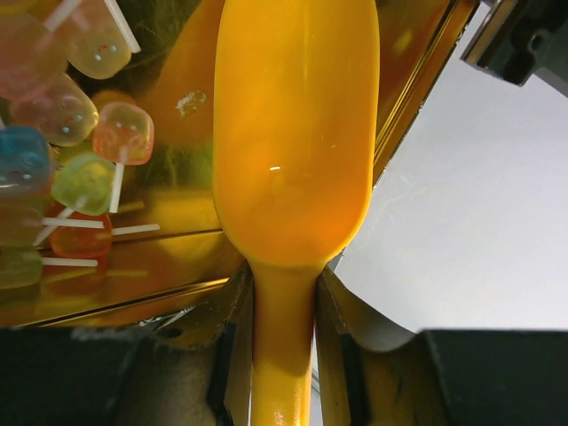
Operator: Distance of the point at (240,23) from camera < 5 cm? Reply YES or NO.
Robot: NO
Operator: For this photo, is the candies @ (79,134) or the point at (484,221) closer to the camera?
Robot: The candies @ (79,134)
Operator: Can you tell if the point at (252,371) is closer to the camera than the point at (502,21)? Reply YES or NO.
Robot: NO
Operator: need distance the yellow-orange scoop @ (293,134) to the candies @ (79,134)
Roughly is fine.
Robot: Roughly 7 cm
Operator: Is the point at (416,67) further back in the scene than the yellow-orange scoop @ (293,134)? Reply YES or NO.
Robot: YES
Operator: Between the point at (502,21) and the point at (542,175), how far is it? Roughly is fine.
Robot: Roughly 41 cm
